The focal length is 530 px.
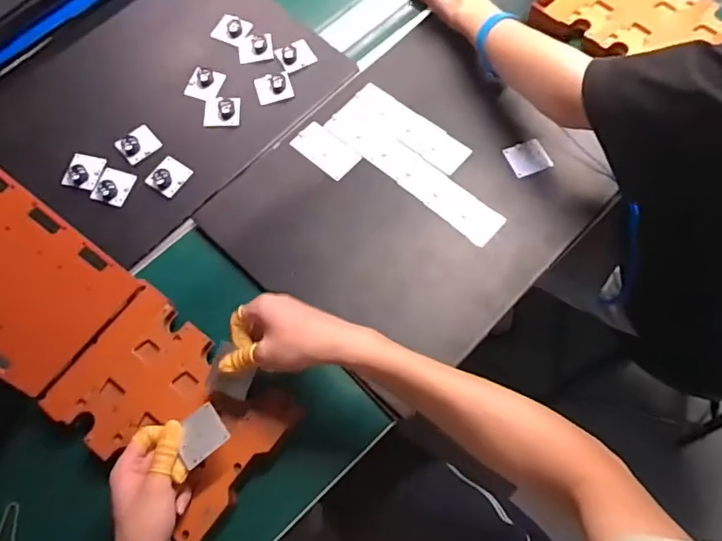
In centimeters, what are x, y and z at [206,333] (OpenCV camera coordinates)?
(-17.4, 7.1, 59.5)

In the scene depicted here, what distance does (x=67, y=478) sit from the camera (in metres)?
0.57

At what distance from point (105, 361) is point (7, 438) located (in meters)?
0.13

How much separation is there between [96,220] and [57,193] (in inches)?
2.41

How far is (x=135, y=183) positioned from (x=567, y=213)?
54.1 cm

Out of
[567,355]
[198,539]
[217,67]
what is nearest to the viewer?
[198,539]

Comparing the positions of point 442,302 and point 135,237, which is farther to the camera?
point 135,237

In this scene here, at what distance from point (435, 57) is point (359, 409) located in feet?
1.60

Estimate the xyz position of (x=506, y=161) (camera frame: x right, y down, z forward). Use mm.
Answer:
(182, -136, 666)

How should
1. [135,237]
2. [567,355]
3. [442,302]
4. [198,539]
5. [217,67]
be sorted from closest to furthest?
[198,539] < [442,302] < [135,237] < [217,67] < [567,355]

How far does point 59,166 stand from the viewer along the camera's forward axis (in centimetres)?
67.4

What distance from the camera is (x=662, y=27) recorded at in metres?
0.70

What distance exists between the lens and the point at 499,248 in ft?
2.03

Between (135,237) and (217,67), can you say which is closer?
(135,237)

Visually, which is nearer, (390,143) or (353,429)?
(353,429)

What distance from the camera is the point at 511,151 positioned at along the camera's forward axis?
67.0 cm

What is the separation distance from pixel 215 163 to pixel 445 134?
0.983 ft

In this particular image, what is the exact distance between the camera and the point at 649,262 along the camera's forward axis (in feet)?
2.41

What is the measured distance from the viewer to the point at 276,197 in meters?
0.68

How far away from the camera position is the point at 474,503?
28.48 inches

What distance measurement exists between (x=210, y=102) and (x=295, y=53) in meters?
0.14

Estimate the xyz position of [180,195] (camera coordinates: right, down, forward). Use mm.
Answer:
(-232, -96, 678)

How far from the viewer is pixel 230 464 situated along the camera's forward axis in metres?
0.52
